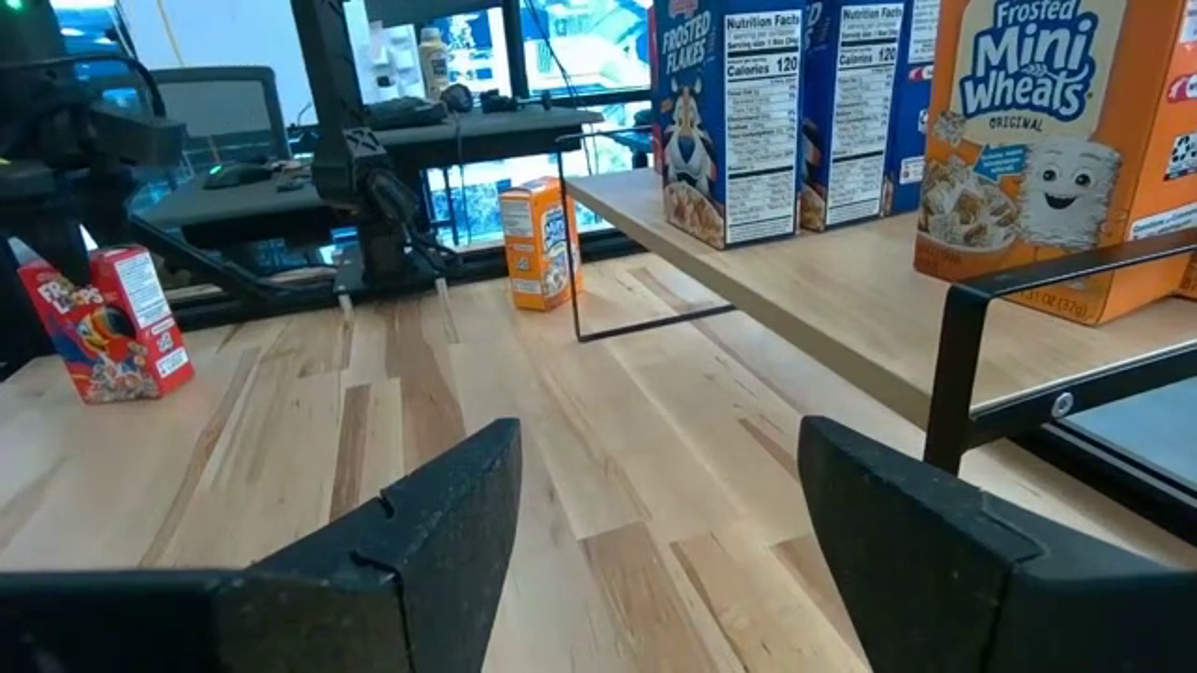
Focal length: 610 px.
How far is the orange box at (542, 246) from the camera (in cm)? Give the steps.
Physical size ~ 12.8 cm
Endpoints: (534, 181), (550, 307)
Size in the image = sqrt((550 - 534)**2 + (307 - 181)**2) = 127 px
Depth = focal length * physical size / size in the image = 610 * 12.8 / 127 = 61.5 cm
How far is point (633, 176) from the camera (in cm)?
48.2
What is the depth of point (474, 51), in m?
1.532
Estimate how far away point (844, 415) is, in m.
0.418
